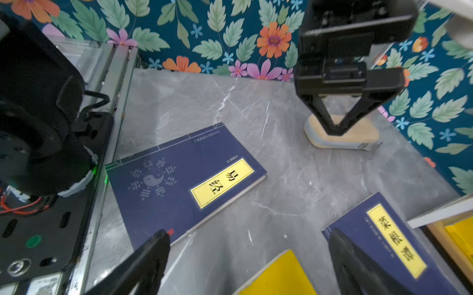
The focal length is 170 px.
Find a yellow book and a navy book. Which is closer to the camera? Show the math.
Yellow book: pixel (281, 279), depth ≈ 18.5 cm
Navy book: pixel (178, 181), depth ≈ 23.5 cm
Comparison: 18.5 < 23.5
Closer: yellow book
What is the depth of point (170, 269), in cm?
18.3
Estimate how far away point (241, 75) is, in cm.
53.3
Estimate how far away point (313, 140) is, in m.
0.349
